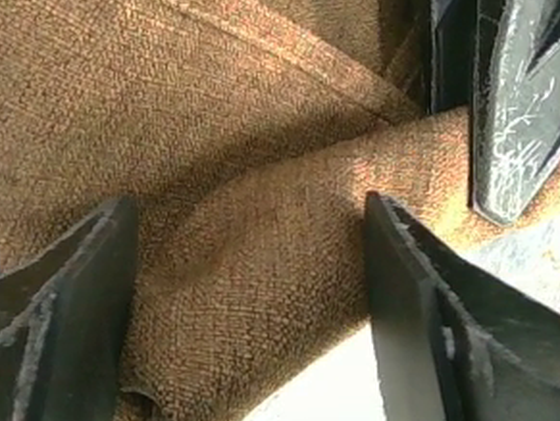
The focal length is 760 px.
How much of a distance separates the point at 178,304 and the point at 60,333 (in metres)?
0.04

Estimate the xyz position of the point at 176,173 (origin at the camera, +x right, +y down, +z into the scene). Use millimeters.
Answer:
(-21, -7, 151)

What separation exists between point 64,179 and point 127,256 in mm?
19

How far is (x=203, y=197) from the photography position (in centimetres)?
15.5

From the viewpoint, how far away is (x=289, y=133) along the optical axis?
0.17m

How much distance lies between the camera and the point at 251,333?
0.430 ft

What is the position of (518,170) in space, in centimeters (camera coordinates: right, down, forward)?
(5.2, -0.9, 16.5)

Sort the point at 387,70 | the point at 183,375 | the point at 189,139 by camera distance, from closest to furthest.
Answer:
the point at 183,375
the point at 189,139
the point at 387,70

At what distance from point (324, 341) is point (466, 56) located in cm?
7.7

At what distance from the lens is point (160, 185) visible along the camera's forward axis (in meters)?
0.15

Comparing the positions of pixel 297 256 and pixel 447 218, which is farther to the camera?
pixel 447 218

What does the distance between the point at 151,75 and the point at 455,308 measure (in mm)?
76

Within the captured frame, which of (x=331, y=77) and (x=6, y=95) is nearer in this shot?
(x=6, y=95)

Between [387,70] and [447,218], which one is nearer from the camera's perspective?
[447,218]

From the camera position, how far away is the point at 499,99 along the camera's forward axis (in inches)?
6.11

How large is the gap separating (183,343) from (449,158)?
0.07 m

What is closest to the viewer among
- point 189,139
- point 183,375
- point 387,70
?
point 183,375

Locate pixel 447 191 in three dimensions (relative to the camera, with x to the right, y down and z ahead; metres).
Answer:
(0.035, -0.004, 0.162)

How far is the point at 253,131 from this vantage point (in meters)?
0.16

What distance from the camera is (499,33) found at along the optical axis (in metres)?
0.15

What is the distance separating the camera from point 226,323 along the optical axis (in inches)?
5.15

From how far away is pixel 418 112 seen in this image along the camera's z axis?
0.19 metres

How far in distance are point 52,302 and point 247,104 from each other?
74 mm
